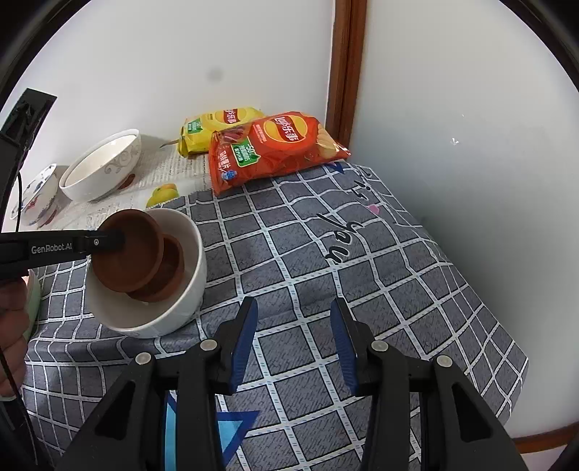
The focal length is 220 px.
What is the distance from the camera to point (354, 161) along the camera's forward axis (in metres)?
0.532

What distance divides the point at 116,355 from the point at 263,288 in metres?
0.162

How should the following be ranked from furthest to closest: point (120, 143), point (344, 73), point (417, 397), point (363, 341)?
point (344, 73) > point (120, 143) > point (417, 397) > point (363, 341)

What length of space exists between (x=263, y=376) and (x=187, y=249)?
0.412ft

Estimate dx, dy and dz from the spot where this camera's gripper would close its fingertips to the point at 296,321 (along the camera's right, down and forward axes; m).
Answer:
(0.001, 0.027, 0.054)

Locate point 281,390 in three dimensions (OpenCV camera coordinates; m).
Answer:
(-0.010, 0.109, 0.146)

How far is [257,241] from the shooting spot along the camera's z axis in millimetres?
233

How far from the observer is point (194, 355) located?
0.225ft

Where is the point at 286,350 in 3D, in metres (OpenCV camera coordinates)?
(-0.007, 0.083, 0.166)

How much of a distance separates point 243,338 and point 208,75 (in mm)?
497

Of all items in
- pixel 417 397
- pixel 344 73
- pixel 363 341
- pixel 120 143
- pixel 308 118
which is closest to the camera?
pixel 363 341

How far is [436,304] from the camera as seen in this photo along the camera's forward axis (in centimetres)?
18.4

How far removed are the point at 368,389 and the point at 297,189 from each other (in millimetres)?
263

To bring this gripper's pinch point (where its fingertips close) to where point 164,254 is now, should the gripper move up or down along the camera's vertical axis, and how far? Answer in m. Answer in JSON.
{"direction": "up", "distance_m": 0.030}

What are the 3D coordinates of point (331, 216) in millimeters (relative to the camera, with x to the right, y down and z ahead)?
(44, -36, 260)

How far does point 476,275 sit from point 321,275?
28.2 centimetres

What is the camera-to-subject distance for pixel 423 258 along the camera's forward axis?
8.79 inches

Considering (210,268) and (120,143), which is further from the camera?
(120,143)

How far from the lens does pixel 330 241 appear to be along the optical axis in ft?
0.722

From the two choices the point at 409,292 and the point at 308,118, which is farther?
the point at 308,118

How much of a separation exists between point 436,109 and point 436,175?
4.49 inches

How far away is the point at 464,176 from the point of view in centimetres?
25.4

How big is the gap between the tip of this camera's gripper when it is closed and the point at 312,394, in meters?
0.079

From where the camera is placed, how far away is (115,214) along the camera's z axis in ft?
0.493

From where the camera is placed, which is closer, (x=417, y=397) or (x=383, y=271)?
(x=417, y=397)

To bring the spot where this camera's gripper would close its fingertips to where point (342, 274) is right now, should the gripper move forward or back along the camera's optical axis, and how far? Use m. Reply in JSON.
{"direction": "forward", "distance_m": 0.073}

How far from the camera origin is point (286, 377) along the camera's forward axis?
152 millimetres
